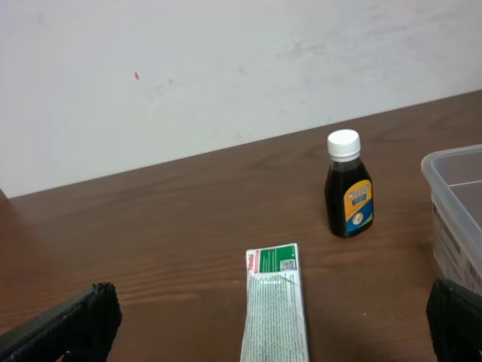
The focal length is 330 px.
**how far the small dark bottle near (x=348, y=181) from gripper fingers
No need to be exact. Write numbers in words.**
two hundred thirty-seven millimetres

